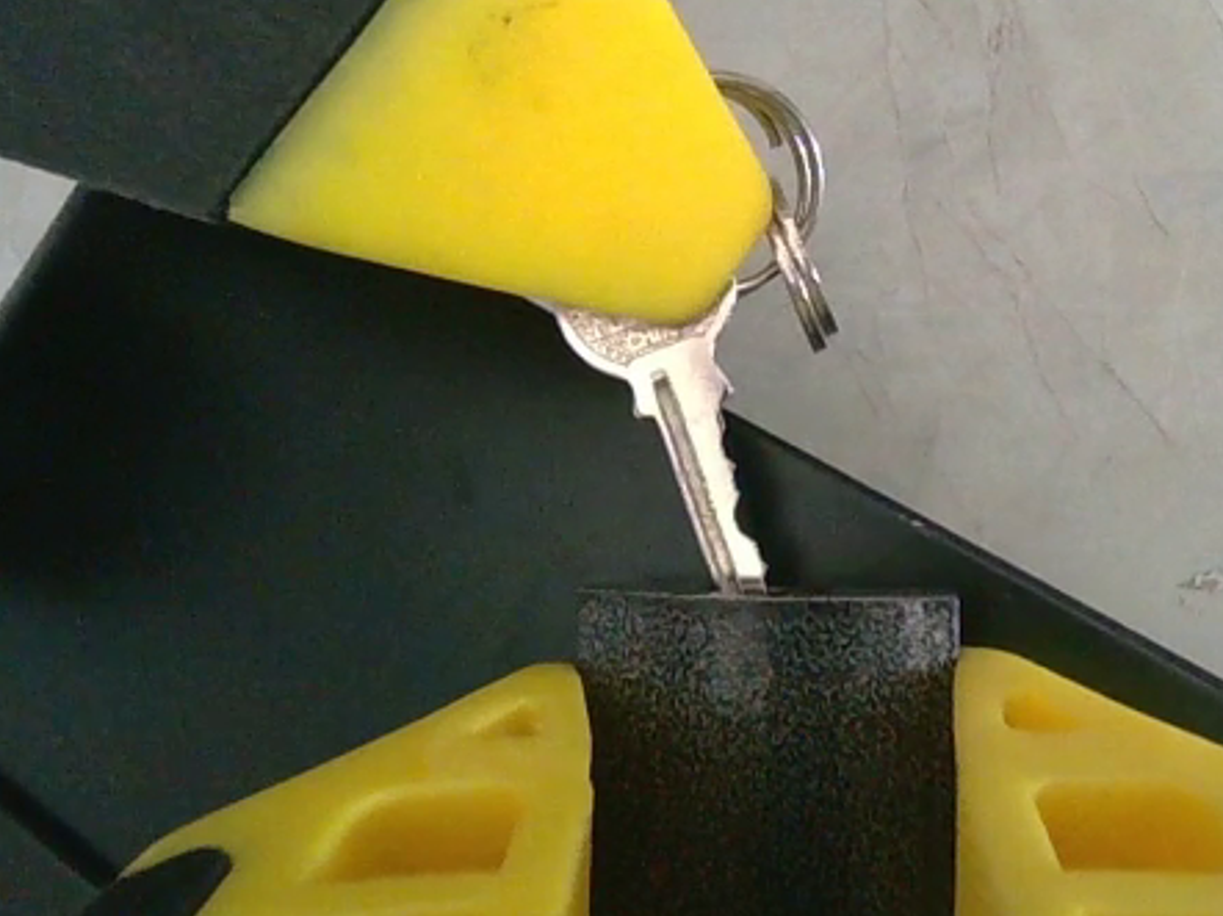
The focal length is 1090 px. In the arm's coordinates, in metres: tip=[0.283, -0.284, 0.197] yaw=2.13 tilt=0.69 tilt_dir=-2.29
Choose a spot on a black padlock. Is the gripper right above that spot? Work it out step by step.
Black padlock: at (770, 756)
Going straight down, the gripper lands at: (776, 727)
Error right in the image: about 0.002 m
Error up in the image: about -0.001 m
Image right, in the arm's axes = (cos(yaw), sin(yaw)) = (cos(2.13), sin(2.13)) = (-0.531, 0.848)
Image up, in the arm's axes = (-sin(yaw), cos(yaw)) = (-0.848, -0.531)
Move = error right * image right + error up * image up = 0.002 * (-0.531, 0.848) + (-0.001) * (-0.848, -0.531) = (0.000, 0.002) m
Goal = tip + move = (0.283, -0.284) + (0.000, 0.002) = (0.283, -0.282) m
Length of the move = sqrt(0.000^2 + 0.002^2) = 0.002 m
Lined up (within 0.02 m)? 0.002 < 0.02, so yes
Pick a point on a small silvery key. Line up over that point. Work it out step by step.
Small silvery key: at (695, 438)
Going straight down, the gripper lands at: (776, 727)
Error right in the image: about -0.007 m
Error up in the image: about 0.024 m
Image right, in the arm's axes = (cos(yaw), sin(yaw)) = (cos(2.13), sin(2.13)) = (-0.531, 0.848)
Image up, in the arm's axes = (-sin(yaw), cos(yaw)) = (-0.848, -0.531)
Move = error right * image right + error up * image up = -0.007 * (-0.531, 0.848) + 0.024 * (-0.848, -0.531) = (-0.017, -0.019) m
Goal = tip + move = (0.283, -0.284) + (-0.017, -0.019) = (0.266, -0.303) m
Length of the move = sqrt((-0.017)^2 + (-0.019)^2) = 0.025 m
Lined up already (within 0.02 m)? 0.025 >= 0.02, so no
